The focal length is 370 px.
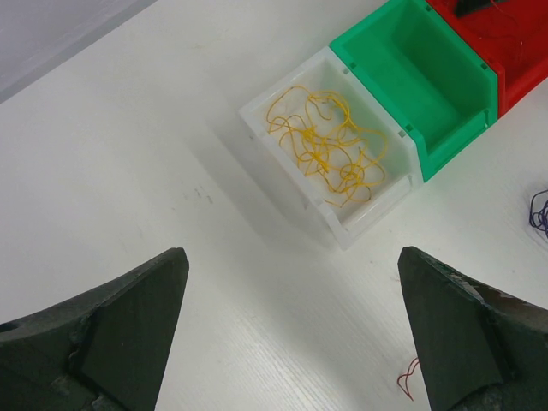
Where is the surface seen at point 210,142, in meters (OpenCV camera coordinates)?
(-0.077, -0.077, 0.458)

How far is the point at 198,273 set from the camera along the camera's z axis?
0.43 metres

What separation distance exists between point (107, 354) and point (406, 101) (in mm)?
455

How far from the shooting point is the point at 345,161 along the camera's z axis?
0.44m

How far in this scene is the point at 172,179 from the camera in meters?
0.45

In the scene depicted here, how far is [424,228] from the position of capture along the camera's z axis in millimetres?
431

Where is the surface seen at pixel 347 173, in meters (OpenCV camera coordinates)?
(0.088, -0.039, 0.441)

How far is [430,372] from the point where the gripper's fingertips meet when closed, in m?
0.06

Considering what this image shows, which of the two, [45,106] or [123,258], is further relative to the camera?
[45,106]

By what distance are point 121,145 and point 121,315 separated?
0.41 m

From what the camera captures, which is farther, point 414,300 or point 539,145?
point 539,145

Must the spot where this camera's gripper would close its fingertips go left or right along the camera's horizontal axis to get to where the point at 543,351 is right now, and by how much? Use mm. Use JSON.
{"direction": "right", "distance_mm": 38}

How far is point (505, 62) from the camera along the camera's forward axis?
0.46 metres

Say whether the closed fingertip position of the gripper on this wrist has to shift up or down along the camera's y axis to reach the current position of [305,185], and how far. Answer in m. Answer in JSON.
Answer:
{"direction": "up", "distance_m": 0.039}

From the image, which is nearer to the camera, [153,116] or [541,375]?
[541,375]

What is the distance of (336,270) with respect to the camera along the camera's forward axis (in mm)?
426

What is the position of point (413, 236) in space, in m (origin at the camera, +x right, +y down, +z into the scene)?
(0.166, 0.037, 0.430)

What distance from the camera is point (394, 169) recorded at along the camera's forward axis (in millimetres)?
421

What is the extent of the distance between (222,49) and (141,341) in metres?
0.44

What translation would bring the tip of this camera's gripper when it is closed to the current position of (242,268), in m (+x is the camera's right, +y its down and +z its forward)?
(-0.043, 0.053, 0.281)

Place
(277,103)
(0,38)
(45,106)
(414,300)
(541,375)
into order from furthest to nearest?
(45,106) → (0,38) → (277,103) → (414,300) → (541,375)

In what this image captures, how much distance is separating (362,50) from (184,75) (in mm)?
223

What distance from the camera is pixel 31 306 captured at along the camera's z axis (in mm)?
430

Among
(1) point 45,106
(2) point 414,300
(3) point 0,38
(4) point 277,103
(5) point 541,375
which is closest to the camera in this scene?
(5) point 541,375

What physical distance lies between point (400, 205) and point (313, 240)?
11.2 cm

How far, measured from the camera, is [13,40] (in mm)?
440

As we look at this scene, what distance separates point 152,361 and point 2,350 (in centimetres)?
6.2
